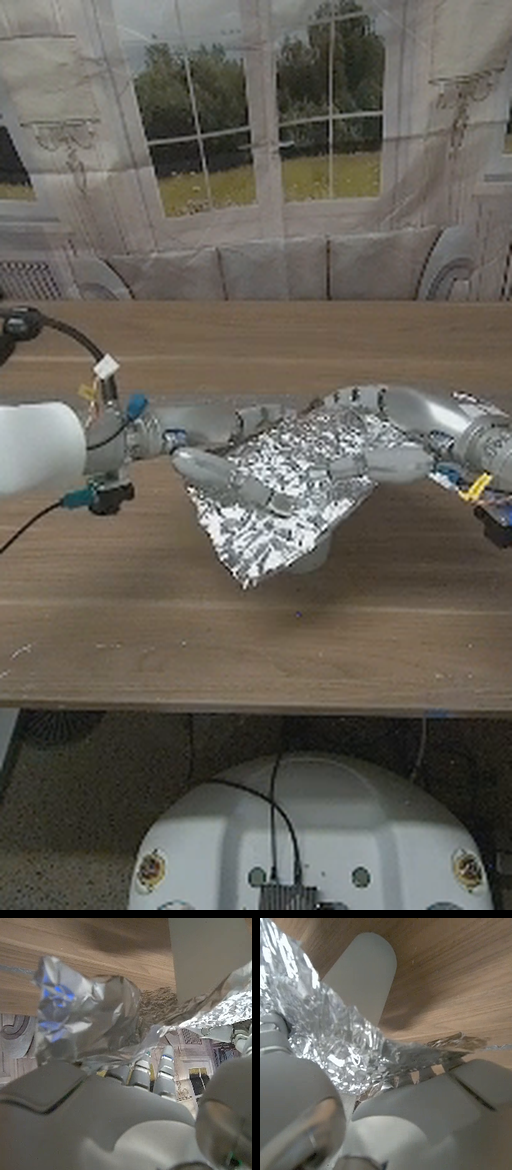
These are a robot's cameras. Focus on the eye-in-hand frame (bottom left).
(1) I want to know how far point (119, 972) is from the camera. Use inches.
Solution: That's 15.7 in.
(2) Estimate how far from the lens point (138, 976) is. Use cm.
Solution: Around 41.4 cm.
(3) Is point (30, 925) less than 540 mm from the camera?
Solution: Yes
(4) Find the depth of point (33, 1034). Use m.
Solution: It's about 0.633 m away.
